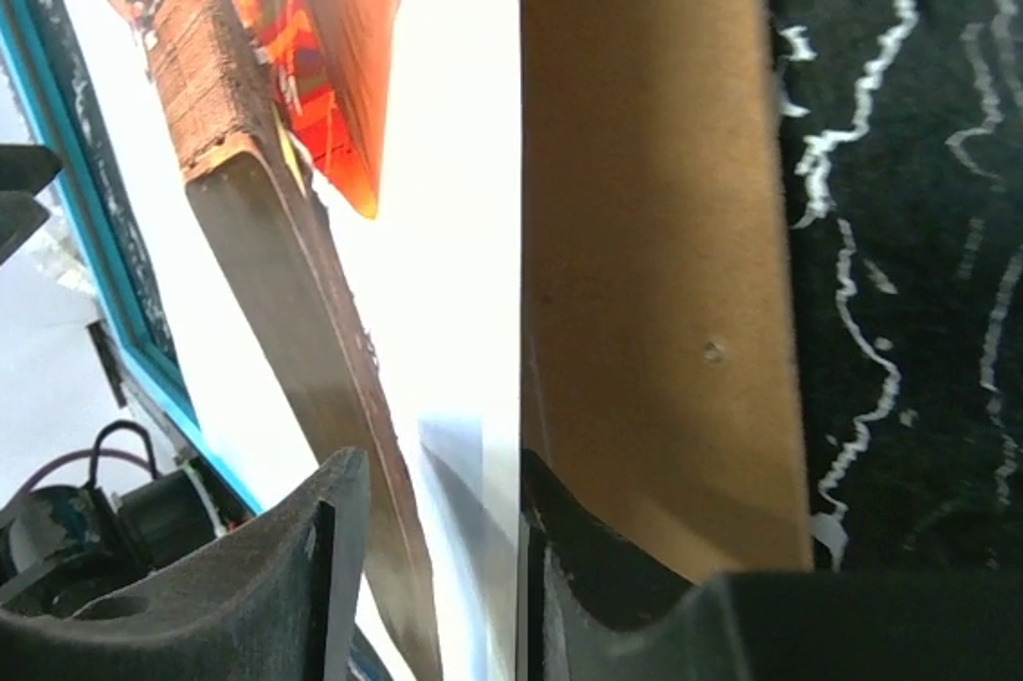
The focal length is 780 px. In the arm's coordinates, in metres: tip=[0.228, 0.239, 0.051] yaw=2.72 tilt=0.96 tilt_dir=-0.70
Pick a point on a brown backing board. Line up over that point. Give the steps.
Brown backing board: at (663, 427)
Where the gripper would land: (464, 447)
Error right in the picture ≈ 0.026 m
Error up in the picture ≈ 0.010 m
Picture right, in the arm's axes = (cos(yaw), sin(yaw)) = (cos(2.72), sin(2.72)) = (-0.912, 0.409)
Picture up, in the arm's axes = (-sin(yaw), cos(yaw)) = (-0.409, -0.912)
Move = error right × picture right + error up × picture up = 0.026 × (-0.912, 0.409) + 0.010 × (-0.409, -0.912) = (-0.028, 0.002) m
New position = tip + move = (0.228, 0.239) + (-0.028, 0.002) = (0.200, 0.241) m
Length of the move = √((-0.028)² + 0.002²) = 0.028 m
Lined up to begin with (within 0.02 m)? 0.028 ≥ 0.02, so no
